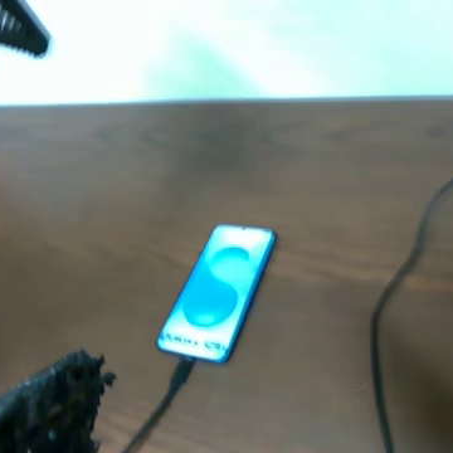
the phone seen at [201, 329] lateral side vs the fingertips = Left
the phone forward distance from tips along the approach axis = 23.6 cm
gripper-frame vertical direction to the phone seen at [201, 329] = Down
